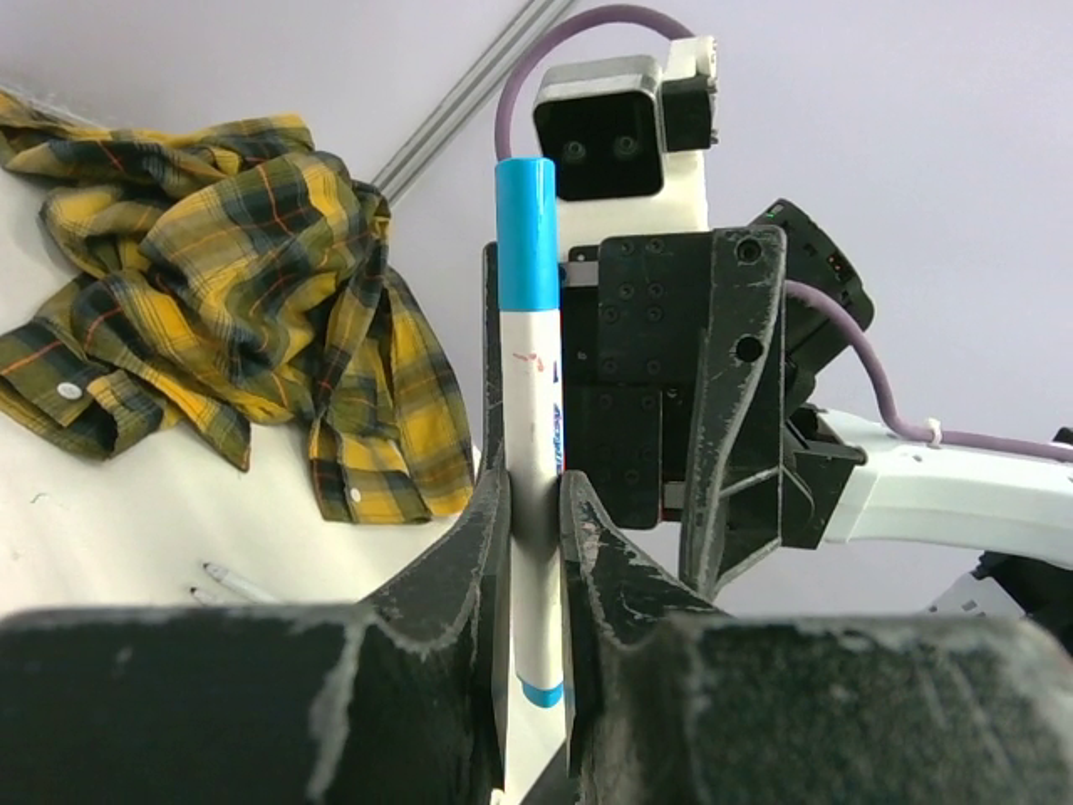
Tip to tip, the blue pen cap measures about 3.0 cm.
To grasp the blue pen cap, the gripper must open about 1.2 cm.
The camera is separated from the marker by 13.5 cm.
